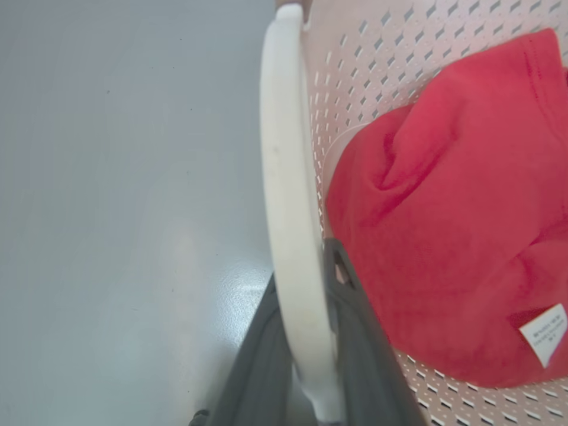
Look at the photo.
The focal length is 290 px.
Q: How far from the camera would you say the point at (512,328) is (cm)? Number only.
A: 14.3
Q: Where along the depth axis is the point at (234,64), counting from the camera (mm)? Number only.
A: 370
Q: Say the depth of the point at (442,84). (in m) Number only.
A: 0.167
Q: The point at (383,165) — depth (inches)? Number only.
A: 6.8
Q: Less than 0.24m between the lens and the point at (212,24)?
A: no
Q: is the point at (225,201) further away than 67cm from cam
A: no
